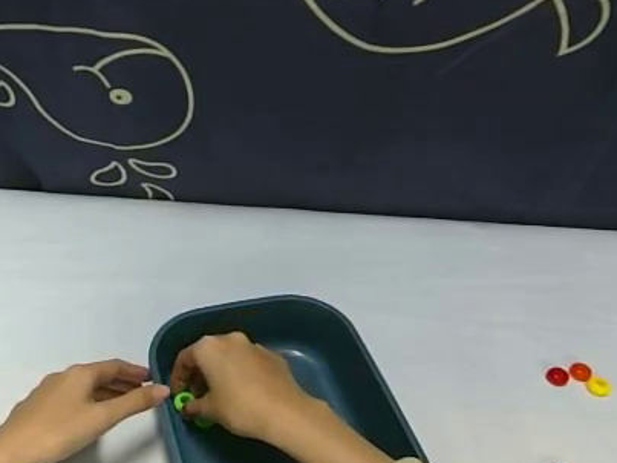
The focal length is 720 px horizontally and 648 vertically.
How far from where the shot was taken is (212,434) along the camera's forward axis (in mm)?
541

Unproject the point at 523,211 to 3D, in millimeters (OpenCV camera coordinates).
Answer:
(212, -22, 757)

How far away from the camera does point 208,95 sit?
2.000ft

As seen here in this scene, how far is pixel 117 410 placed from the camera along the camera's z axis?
46.0 centimetres

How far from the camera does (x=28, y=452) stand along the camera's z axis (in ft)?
1.36

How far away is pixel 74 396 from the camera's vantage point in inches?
18.05

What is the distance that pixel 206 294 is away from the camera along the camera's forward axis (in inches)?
24.21

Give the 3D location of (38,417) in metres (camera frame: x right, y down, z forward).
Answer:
(-0.172, 0.132, 0.438)

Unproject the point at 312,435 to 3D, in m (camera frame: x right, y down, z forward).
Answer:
(0.001, 0.137, 0.436)

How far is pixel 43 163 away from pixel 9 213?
6.6 centimetres

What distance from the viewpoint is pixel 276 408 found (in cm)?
44.7

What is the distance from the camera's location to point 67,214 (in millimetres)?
689

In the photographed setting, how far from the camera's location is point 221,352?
49.5cm
